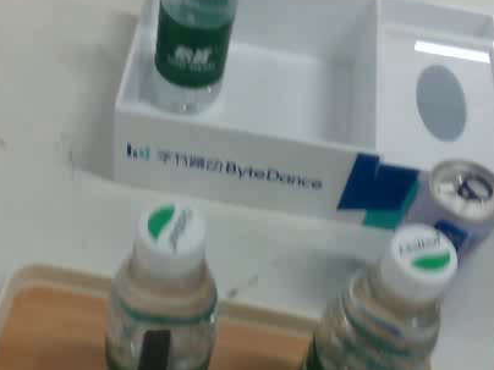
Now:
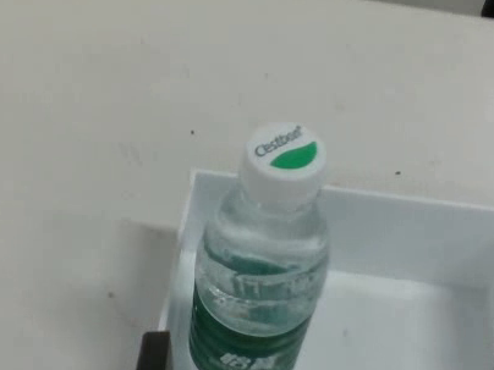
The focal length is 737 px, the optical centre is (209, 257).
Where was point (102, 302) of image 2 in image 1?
[105, 55]
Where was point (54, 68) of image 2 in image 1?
out of view
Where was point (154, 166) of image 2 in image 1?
out of view
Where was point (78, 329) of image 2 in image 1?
[90, 68]
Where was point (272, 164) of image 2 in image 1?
out of view
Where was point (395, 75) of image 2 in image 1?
out of view
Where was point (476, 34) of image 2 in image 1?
out of view
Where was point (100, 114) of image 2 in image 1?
out of view
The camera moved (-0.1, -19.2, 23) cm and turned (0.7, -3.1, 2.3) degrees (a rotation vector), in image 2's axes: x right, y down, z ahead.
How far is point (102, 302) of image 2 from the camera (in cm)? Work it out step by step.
In image 1: (105, 55)
Lens distortion: small
Corrected for the turn = (105, 55) rotated by (-0.7, 3.1, -2.3) degrees = (138, 69)
Shift in y = 69 − 302 = -233 px
Pixels from centre = 69 − 257 = -188 px
Depth = (focal length × move down − pixels from centre × move ahead) / shift = (737 × (-19.2) − (-188) × 23) / (-233) = (-14150.4 − (-4324)) / (-233) = -9826.4 / (-233) = 42.2 cm
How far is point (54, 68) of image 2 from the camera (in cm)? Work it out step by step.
In image 1: out of view, so can't triangulate
Depth ≈ 56.0 cm
